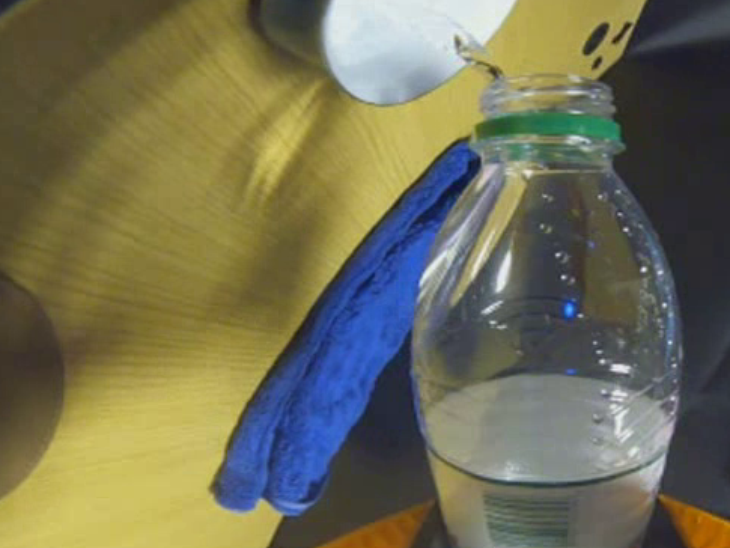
How much is the distance from the spot at pixel x=696, y=447 to the spot at pixel x=497, y=301 in centimetres? Reply in plain English.
Answer: distance from the spot at pixel x=696, y=447 to the spot at pixel x=497, y=301 is roughly 34.0 cm
how far the spot at pixel x=250, y=280 from the spot at pixel x=241, y=307
(in centimetres) Reply in plain English.
Answer: The Euclidean distance from the spot at pixel x=250, y=280 to the spot at pixel x=241, y=307 measures 1.6 cm.
From where this photo was taken, how far away is the spot at pixel x=696, y=447 in centimetres? Reply in plain English.
Answer: Judging by eye, the spot at pixel x=696, y=447 is 27.5 cm from the camera.
At what distance from the camera does the spot at pixel x=169, y=453 appear in centimetres? Reply in plain English.
Answer: The camera sees the spot at pixel x=169, y=453 at a depth of 19.7 cm.
